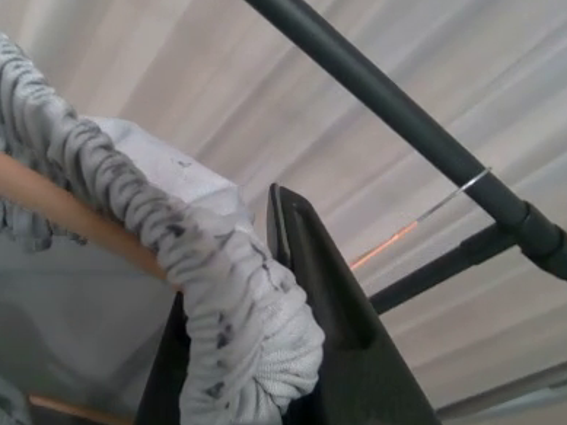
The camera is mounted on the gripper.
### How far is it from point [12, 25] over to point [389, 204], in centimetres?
95.2 centimetres

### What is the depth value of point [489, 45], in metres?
I'd say 0.944 metres.

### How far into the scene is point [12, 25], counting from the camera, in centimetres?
93.0 centimetres or so.

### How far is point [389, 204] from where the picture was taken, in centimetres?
Somewhere near 120.6 centimetres.

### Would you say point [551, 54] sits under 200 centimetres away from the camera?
Yes

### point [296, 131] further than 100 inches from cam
No

